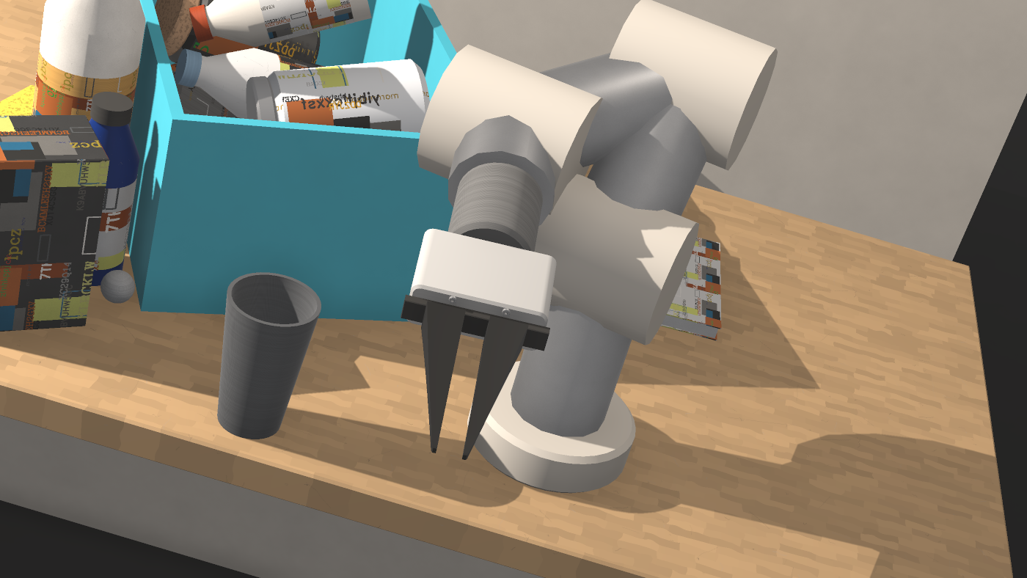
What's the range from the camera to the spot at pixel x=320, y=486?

around 1.26 m

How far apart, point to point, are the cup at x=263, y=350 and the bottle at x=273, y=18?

around 0.38 m

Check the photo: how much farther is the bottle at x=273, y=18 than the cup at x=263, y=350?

around 0.27 m

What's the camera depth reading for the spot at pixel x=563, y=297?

around 1.25 m

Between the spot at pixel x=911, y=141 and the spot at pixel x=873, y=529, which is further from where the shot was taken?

the spot at pixel x=911, y=141

